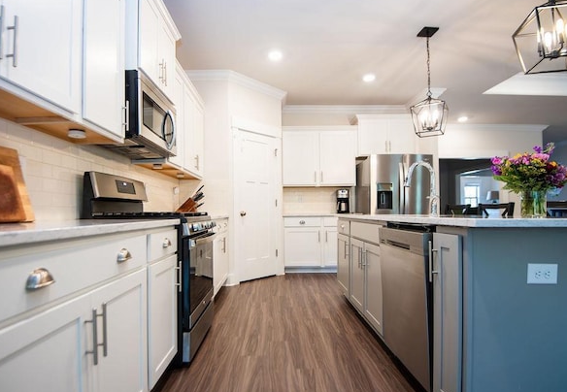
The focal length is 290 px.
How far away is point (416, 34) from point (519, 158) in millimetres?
2128

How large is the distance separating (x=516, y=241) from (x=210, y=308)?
1986 millimetres

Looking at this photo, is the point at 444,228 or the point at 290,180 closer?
the point at 444,228

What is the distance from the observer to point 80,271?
89cm

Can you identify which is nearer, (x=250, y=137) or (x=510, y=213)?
(x=510, y=213)

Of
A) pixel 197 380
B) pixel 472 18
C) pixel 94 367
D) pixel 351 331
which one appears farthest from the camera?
pixel 472 18

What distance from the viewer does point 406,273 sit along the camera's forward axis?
61.4 inches

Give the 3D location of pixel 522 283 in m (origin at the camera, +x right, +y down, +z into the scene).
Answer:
(0.96, 0.35, 1.17)

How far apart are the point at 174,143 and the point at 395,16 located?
231 cm

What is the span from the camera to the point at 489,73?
387 centimetres

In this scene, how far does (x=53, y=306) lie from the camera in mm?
779

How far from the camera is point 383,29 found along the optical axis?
2948 mm

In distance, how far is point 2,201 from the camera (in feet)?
3.75

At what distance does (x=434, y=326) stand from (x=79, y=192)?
6.66 feet

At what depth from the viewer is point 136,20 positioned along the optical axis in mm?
1771

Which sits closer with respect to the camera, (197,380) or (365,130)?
(197,380)

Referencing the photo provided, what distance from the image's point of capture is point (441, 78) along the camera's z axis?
4.04 m

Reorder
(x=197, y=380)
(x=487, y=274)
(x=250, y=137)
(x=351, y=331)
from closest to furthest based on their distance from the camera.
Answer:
(x=487, y=274), (x=197, y=380), (x=351, y=331), (x=250, y=137)

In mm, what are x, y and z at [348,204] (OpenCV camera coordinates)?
(1063, 137, 4834)

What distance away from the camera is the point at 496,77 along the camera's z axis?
3.98m

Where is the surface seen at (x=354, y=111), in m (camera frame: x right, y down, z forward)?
(1.24, -1.47, 5.13)

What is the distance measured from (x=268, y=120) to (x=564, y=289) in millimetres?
3684

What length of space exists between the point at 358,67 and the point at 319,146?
4.31ft
